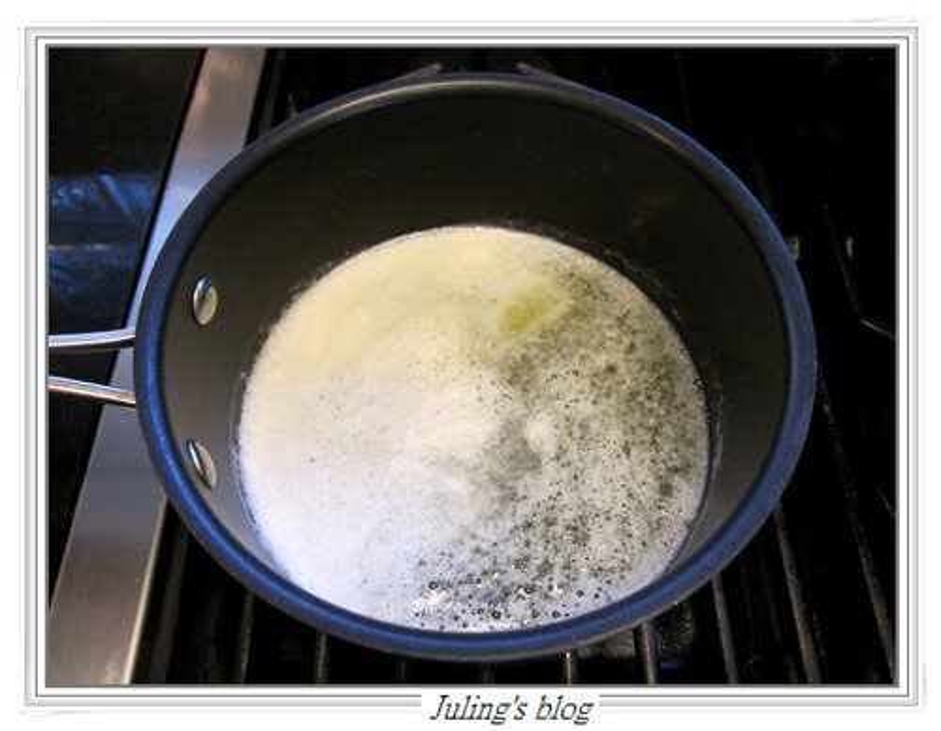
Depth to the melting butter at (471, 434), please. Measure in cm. Approx. 40.5 centimeters
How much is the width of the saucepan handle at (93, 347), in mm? Approx. 26 millimeters
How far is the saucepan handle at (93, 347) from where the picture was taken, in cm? Approx. 34.7 centimeters
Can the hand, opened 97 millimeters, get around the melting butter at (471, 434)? No
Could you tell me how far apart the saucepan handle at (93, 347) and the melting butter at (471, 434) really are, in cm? Approx. 12.5 centimeters
